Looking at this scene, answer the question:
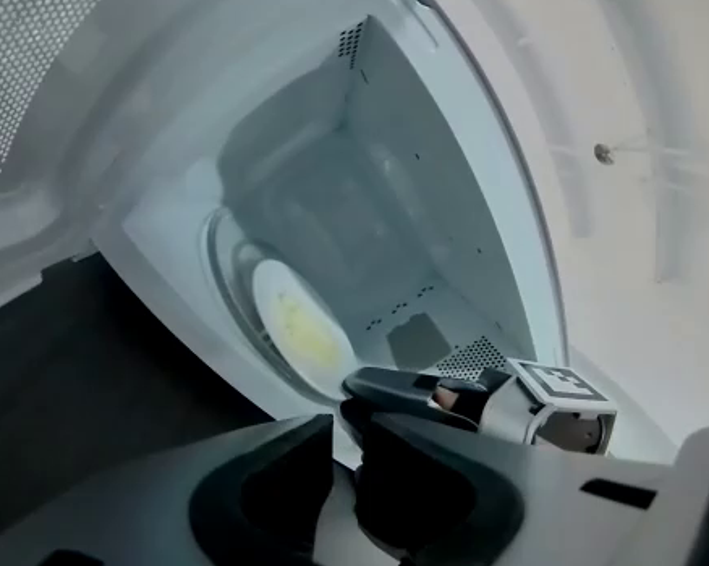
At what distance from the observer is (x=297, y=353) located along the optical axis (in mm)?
196

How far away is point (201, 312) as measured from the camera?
14.6 cm

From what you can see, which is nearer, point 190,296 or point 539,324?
point 190,296

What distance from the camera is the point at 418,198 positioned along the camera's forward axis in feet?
1.050

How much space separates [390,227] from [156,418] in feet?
1.229

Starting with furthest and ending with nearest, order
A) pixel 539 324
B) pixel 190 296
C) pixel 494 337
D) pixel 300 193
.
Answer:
pixel 300 193, pixel 494 337, pixel 539 324, pixel 190 296

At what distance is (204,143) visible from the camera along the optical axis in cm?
12.9

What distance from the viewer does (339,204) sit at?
1.227ft

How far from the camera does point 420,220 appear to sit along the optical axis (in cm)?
36.8

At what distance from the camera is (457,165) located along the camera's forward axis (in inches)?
5.63

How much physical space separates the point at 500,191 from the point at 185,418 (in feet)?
0.799

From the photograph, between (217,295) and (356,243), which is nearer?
(217,295)

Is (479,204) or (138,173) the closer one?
(138,173)

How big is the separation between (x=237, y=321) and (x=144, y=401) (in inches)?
3.18

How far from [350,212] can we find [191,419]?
1.101 feet

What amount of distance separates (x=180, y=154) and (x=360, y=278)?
32.7 centimetres

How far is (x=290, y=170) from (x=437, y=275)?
0.965 ft

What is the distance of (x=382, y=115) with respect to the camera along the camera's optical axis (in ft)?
0.645

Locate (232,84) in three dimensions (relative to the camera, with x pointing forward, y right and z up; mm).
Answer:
(99, -61, 101)

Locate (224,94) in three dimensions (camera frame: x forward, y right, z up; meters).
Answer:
(0.102, -0.067, 0.099)

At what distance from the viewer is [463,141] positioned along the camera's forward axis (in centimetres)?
11.7

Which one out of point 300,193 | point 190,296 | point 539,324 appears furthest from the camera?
point 300,193

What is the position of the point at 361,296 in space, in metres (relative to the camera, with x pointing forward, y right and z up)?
(0.431, 0.013, -0.024)
